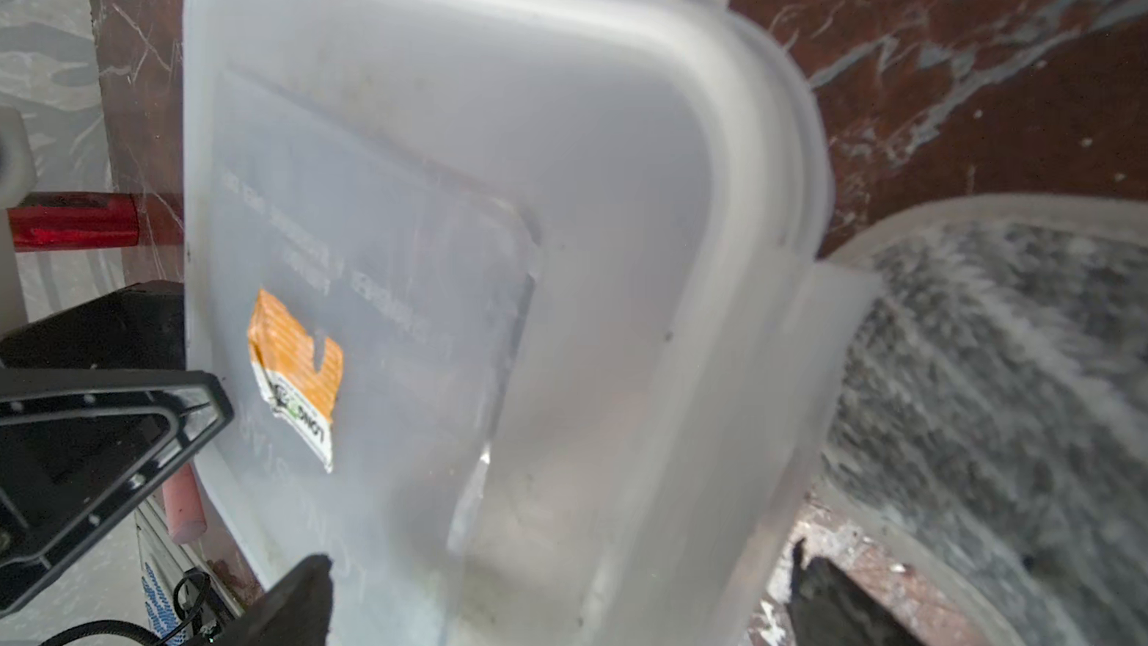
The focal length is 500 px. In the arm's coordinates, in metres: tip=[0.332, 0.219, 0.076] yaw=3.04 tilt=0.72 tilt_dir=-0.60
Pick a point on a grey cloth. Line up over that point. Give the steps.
Grey cloth: at (1053, 443)
Where the gripper would land: (702, 451)
Error right in the picture ≈ 0.070 m
Error up in the picture ≈ 0.028 m
Picture right, in the arm's axes = (cos(yaw), sin(yaw)) = (cos(3.04), sin(3.04)) = (-0.995, 0.101)
Picture up, in the arm's axes = (-sin(yaw), cos(yaw)) = (-0.101, -0.995)
Move = error right × picture right + error up × picture up = 0.070 × (-0.995, 0.101) + 0.028 × (-0.101, -0.995) = (-0.072, -0.021) m
Target = tip + move = (0.332, 0.219) + (-0.072, -0.021) = (0.260, 0.198) m
Distance to move = √((-0.072)² + (-0.021)²) = 0.075 m
Lined up before the move (within 0.02 m)? 0.075 ≥ 0.02, so no
